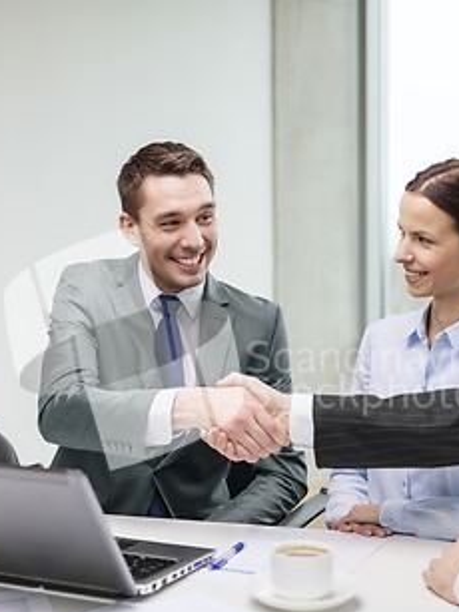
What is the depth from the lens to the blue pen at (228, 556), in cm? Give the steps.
Edges: (210, 569), (244, 543)
True size across the line of sight ≈ 7.6 cm
Size in pixels = √((244 − 210)² + (569 − 543)²) = 43 px
Focal length ≈ 870 px
Depth = focal length × true size / size in pixels = 870 × 7.6 / 43 = 153.8 cm
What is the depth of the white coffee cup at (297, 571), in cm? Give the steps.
Edges: (269, 572), (334, 572)
True size across the line of sight ≈ 9.4 cm
Size in pixels = 334 − 269 = 65 px
Depth = focal length × true size / size in pixels = 870 × 9.4 / 65 = 125.8 cm
